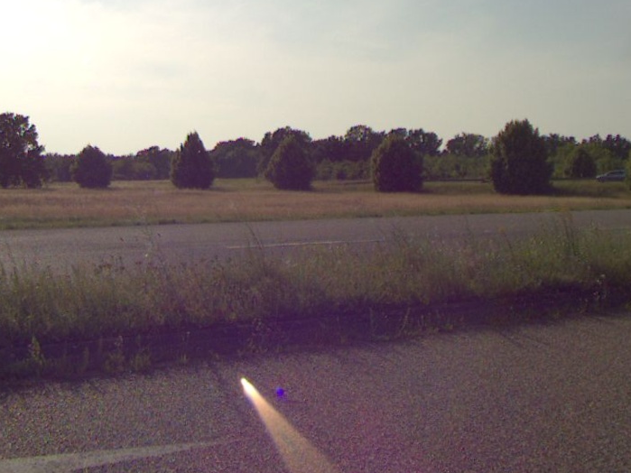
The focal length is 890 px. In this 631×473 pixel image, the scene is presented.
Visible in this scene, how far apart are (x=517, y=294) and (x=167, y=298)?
3.76 metres

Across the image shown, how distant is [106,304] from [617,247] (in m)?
6.57

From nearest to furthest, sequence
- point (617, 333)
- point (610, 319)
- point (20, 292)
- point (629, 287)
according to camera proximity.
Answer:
1. point (20, 292)
2. point (617, 333)
3. point (610, 319)
4. point (629, 287)

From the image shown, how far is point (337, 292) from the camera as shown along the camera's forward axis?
26.2 ft

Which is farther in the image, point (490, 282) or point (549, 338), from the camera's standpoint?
point (490, 282)

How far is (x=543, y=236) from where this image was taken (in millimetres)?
11187

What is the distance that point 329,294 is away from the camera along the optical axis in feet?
25.6

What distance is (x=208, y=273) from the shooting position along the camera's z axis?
7.86 metres

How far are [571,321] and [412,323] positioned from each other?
5.03 ft

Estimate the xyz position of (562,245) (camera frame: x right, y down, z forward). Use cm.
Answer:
(258, 6, 1035)

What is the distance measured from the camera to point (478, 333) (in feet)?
25.8

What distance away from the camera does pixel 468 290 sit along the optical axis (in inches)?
356

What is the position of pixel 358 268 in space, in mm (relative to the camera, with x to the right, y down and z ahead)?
(363, 275, 8634)

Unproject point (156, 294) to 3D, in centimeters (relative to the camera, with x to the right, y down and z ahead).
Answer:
(-128, 46, 708)

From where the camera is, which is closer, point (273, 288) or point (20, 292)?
point (20, 292)

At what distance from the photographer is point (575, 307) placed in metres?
9.33

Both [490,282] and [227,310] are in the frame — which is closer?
[227,310]

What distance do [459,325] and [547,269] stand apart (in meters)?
2.11

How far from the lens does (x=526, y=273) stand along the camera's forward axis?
31.6ft

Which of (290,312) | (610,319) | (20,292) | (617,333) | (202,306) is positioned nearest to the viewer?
(20,292)

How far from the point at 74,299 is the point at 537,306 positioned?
4.73 metres

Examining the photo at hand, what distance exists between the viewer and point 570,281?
9.97m

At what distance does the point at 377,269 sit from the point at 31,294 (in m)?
3.58
